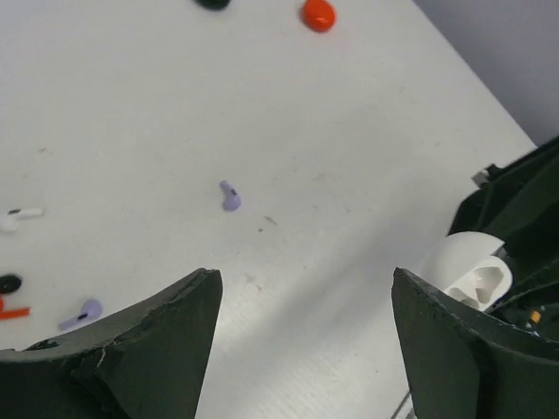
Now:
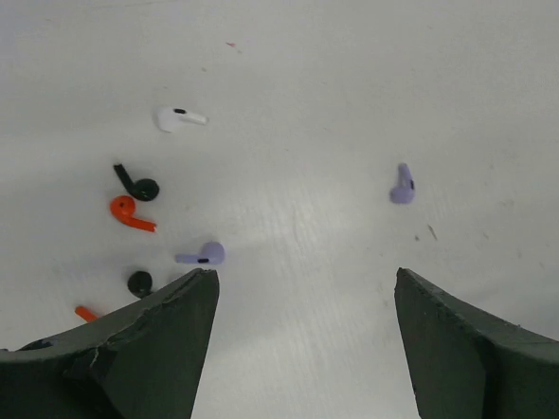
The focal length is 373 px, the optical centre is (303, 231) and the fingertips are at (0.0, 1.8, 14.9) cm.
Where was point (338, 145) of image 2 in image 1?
[164, 188]
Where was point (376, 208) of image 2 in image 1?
[215, 220]
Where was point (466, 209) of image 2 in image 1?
[288, 193]
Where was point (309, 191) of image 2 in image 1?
[154, 230]
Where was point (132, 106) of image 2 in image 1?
out of view
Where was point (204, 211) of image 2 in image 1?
[70, 281]
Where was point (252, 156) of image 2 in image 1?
[95, 223]
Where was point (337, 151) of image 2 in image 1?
[165, 193]
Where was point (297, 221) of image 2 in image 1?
[155, 256]
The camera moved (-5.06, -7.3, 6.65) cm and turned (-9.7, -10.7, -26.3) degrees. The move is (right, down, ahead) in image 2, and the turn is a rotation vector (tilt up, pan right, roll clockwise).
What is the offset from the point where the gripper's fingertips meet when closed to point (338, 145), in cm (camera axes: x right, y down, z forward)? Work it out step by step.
Match in image 1: (164, 188)
Lens distortion: small
Corrected for the turn = (164, 188) rotated by (9.7, 10.7, 26.3) degrees = (279, 85)
Parallax in y = 85 - 145 = -60 px
Pixels from centre = 85 - 231 = -146 px
Depth = (focal length * move down - pixels from centre * move ahead) / parallax = (373 * (-7.3) - (-146) * 6.65) / (-60) = (-2722.9 - (-970.9)) / (-60) = -1752 / (-60) = 29.2 cm
Right of the camera = (x - centre x) * depth / focal length = (338 - 303) * 29.2 / 373 = 2.7 cm
Down from the camera = (y - centre y) * depth / focal length = (145 - 231) * 29.2 / 373 = -6.7 cm
From the fingertips = (right, down, depth) - fingertips = (2.7, -6.7, 29.2) - (0.0, 1.8, 14.9) = (2.7, -8.5, 14.3) cm
Between the fingers? no
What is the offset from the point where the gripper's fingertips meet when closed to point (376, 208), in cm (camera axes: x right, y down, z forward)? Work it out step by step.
Match in image 1: (215, 220)
Lens distortion: small
Corrected for the turn = (215, 220) rotated by (9.7, 10.7, 26.3) degrees = (311, 136)
Parallax in y = 136 - 208 = -72 px
Pixels from centre = 136 - 231 = -95 px
Depth = (focal length * move down - pixels from centre * move ahead) / parallax = (373 * (-7.3) - (-95) * 6.65) / (-72) = (-2722.9 - (-631.75)) / (-72) = -2091.15 / (-72) = 29.0 cm
Right of the camera = (x - centre x) * depth / focal length = (376 - 303) * 29.0 / 373 = 5.7 cm
Down from the camera = (y - centre y) * depth / focal length = (208 - 231) * 29.0 / 373 = -1.8 cm
From the fingertips = (right, down, depth) - fingertips = (5.7, -1.8, 29.0) - (0.0, 1.8, 14.9) = (5.7, -3.6, 14.1) cm
Between the fingers? no
